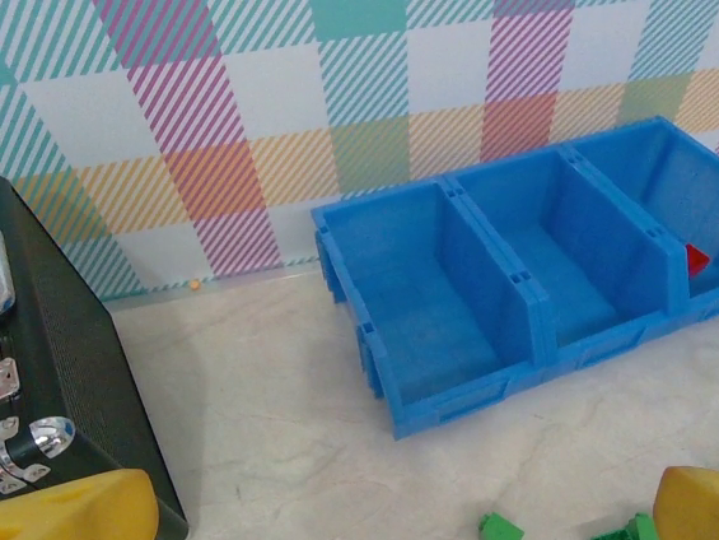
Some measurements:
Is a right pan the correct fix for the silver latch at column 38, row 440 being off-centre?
no
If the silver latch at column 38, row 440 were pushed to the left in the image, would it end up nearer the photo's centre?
no
